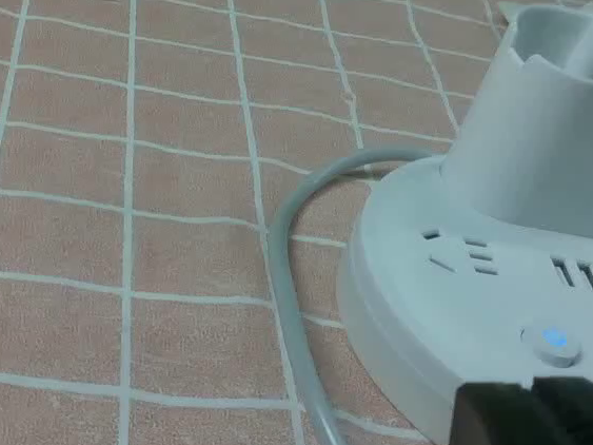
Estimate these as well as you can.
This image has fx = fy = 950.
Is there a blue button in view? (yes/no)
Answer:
yes
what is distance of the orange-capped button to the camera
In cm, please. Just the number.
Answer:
orange-capped button not visible
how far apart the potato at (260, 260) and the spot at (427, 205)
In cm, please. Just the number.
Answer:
not in this picture
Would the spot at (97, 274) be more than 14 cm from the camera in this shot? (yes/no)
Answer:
yes
